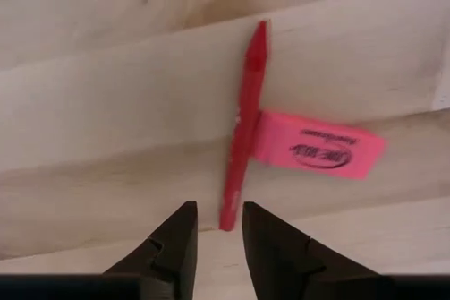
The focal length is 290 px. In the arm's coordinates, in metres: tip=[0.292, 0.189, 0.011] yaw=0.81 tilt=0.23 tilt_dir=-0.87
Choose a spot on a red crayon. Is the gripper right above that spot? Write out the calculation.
Red crayon: at (241, 134)
Where the gripper would land: (221, 182)
Offset right in the picture ≈ 0.007 m
Offset up in the picture ≈ 0.023 m
Picture right, in the arm's axes = (cos(yaw), sin(yaw)) = (cos(0.81), sin(0.81)) = (0.689, 0.724)
Picture up, in the arm's axes = (-sin(yaw), cos(yaw)) = (-0.724, 0.689)
Move = offset right × picture right + offset up × picture up = 0.007 × (0.689, 0.724) + 0.023 × (-0.724, 0.689) = (-0.012, 0.021) m
New position = tip + move = (0.292, 0.189) + (-0.012, 0.021) = (0.280, 0.210) m
Length of the move = √((-0.012)² + 0.021²) = 0.024 m
Lined up (within 0.02 m)? 0.024 ≥ 0.02, so no
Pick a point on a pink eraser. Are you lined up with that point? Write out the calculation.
Pink eraser: at (318, 149)
Where the gripper would land: (221, 182)
Offset right in the picture ≈ 0.037 m
Offset up in the picture ≈ 0.018 m
Picture right, in the arm's axes = (cos(yaw), sin(yaw)) = (cos(0.81), sin(0.81)) = (0.689, 0.724)
Picture up, in the arm's axes = (-sin(yaw), cos(yaw)) = (-0.724, 0.689)
Move = offset right × picture right + offset up × picture up = 0.037 × (0.689, 0.724) + 0.018 × (-0.724, 0.689) = (0.012, 0.039) m
New position = tip + move = (0.292, 0.189) + (0.012, 0.039) = (0.304, 0.228) m
Length of the move = √(0.012² + 0.039²) = 0.041 m
Lined up (within 0.02 m)? 0.041 ≥ 0.02, so no
